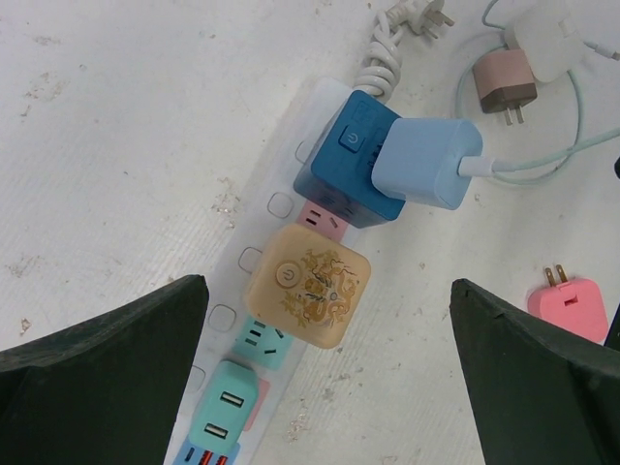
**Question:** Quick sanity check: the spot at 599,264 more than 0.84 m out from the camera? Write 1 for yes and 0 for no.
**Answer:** 0

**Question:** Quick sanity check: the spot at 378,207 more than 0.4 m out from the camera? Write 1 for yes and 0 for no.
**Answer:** 0

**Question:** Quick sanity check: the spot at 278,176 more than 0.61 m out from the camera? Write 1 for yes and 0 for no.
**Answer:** 0

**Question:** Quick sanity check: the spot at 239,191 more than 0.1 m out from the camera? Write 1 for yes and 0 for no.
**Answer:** 1

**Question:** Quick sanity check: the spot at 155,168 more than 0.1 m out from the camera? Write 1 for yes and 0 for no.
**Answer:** 1

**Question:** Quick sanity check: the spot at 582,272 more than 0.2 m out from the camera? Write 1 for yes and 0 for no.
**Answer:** 1

